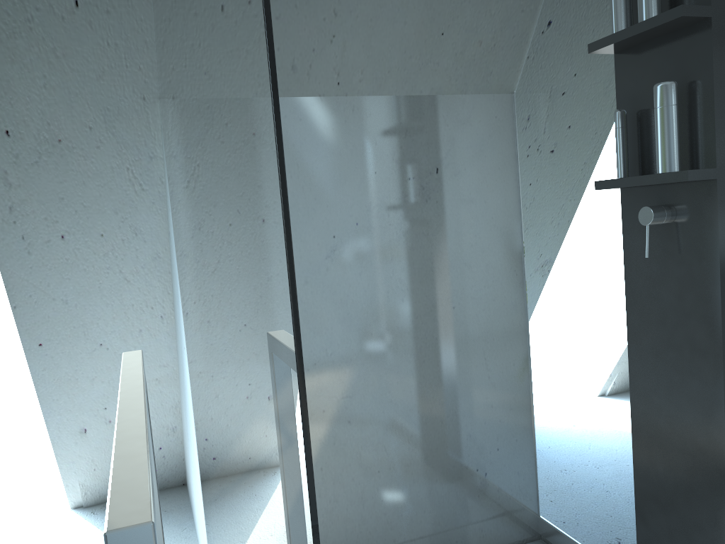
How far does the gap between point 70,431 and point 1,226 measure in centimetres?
88

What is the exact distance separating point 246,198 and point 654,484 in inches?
50.4

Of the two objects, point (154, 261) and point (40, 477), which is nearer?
point (154, 261)

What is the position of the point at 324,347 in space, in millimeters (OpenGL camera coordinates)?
(-103, -204, -1703)

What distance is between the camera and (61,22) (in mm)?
1349

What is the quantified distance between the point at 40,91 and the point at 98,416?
119 cm

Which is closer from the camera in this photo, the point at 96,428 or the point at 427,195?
the point at 427,195

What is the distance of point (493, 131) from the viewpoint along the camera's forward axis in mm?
1844

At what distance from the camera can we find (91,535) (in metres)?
2.22

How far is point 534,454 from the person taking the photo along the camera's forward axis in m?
1.96

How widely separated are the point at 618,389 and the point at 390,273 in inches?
26.0

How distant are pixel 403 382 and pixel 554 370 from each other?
44cm

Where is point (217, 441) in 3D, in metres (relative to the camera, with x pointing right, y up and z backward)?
(-0.24, -0.28, -1.02)

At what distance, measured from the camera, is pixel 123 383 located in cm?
77

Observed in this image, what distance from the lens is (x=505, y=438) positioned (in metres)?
1.92

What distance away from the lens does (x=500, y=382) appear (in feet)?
6.23

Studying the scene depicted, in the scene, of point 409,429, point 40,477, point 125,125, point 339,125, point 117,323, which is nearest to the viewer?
point 125,125

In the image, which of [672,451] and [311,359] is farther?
[311,359]

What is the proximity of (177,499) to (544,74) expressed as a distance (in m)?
2.03

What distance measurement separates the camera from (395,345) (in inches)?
69.8

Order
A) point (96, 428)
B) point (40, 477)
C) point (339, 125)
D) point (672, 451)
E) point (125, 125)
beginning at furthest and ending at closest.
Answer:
1. point (40, 477)
2. point (96, 428)
3. point (339, 125)
4. point (125, 125)
5. point (672, 451)

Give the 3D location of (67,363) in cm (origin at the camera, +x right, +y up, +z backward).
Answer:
(-92, -28, -197)

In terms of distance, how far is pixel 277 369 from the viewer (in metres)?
0.48
